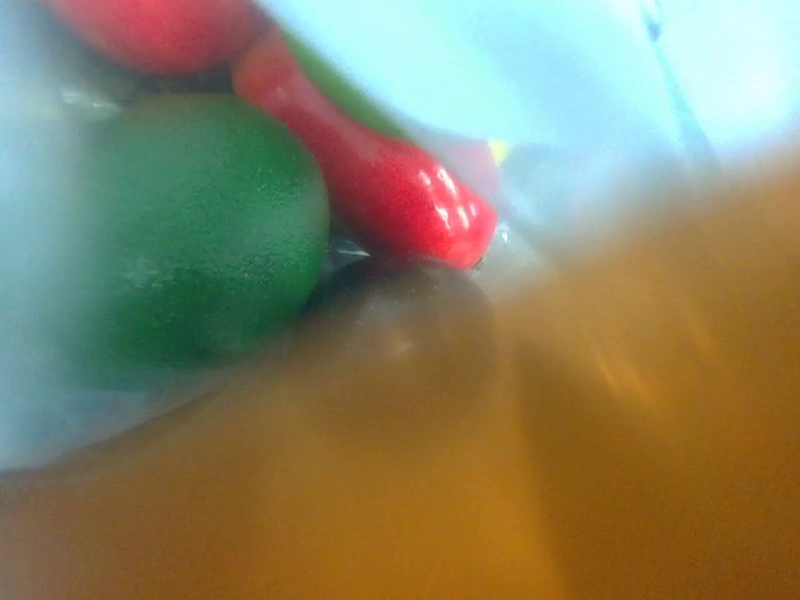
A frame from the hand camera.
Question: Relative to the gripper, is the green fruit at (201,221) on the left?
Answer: yes

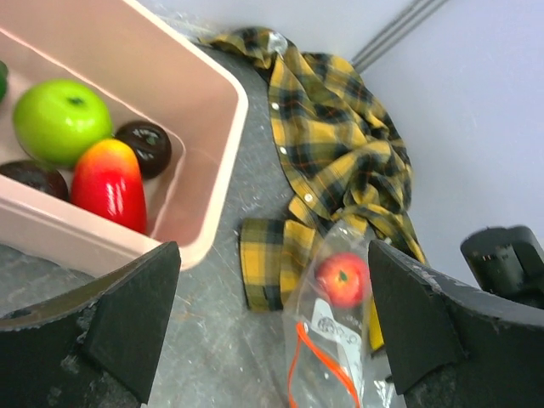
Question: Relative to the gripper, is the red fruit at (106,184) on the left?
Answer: yes

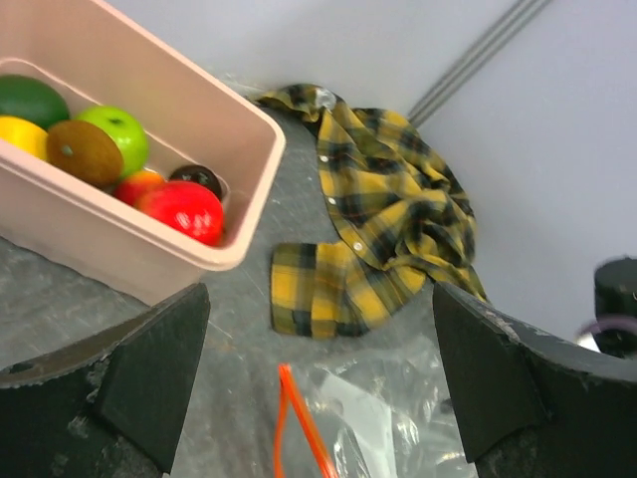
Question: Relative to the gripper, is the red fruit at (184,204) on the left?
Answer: yes

